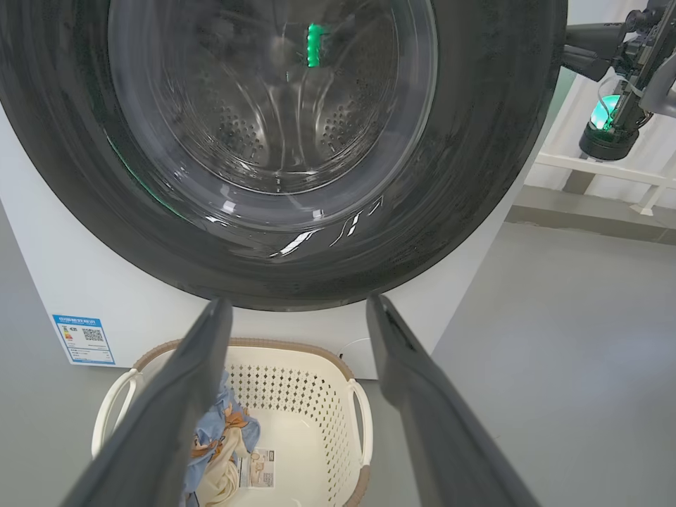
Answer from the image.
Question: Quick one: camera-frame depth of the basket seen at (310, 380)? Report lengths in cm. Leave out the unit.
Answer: 49.2

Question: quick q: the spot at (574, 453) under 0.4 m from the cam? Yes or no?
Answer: no

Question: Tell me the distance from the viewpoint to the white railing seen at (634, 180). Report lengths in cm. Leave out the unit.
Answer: 131.6

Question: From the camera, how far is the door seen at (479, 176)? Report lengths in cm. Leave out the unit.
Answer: 33.1

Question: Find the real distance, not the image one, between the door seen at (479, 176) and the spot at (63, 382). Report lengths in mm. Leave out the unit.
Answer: 618

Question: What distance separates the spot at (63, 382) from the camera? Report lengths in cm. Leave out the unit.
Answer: 47.6

